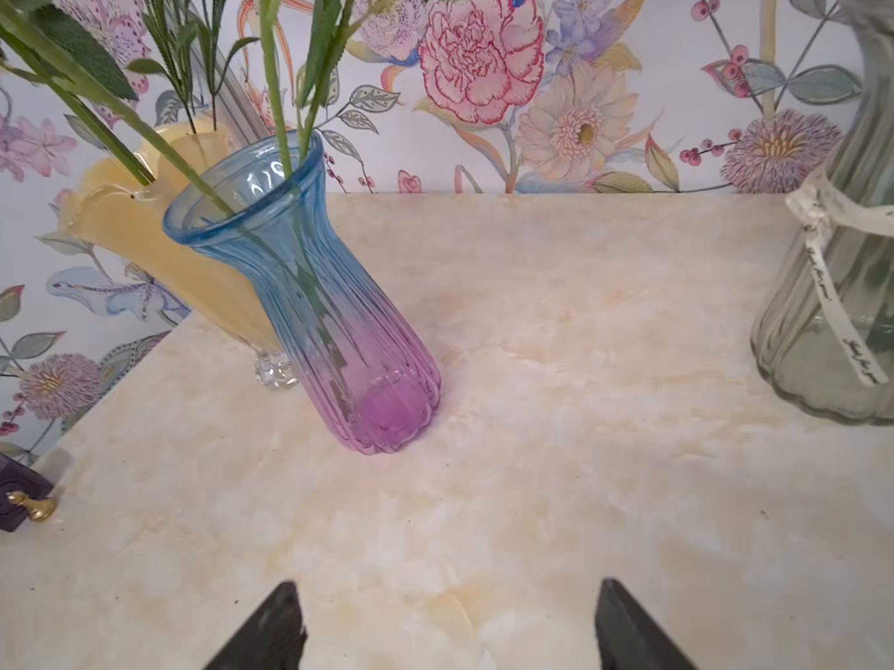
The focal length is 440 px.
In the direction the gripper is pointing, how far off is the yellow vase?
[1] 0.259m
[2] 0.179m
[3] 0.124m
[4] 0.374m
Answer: 1
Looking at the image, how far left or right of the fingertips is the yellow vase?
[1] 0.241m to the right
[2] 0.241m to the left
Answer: 2
